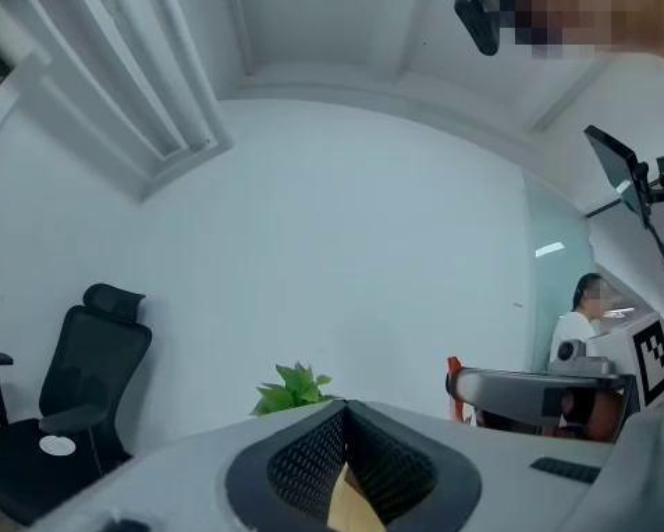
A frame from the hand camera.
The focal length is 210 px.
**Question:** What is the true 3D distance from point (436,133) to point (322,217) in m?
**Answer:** Roughly 1.053 m.

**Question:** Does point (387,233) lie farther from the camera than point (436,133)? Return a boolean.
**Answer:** False

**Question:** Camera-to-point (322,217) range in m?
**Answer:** Roughly 1.059 m.

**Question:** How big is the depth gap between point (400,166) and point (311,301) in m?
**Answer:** Roughly 0.222 m.

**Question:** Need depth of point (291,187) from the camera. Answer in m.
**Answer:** Roughly 1.109 m.

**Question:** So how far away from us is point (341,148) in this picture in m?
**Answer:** Roughly 1.192 m.

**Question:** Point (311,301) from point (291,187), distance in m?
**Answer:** Roughly 0.618 m.

